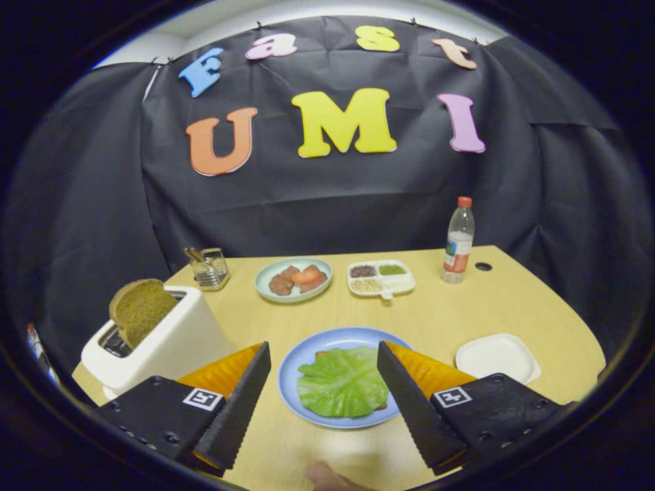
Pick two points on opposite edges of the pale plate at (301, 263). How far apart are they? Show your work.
Real size ≈ 20.2 cm
Edge pixels: (255, 286), (332, 273)
Size in the image = √((332 - 255)² + (286 - 273)²) = 78 px
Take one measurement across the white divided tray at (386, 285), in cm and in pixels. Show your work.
Real size ≈ 16.6 cm
Edge pixels: (347, 279), (414, 279)
Size in the image = 414 - 347 = 67 px
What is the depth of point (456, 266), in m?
0.46
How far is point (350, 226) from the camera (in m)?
0.80
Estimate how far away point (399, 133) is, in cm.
65.8
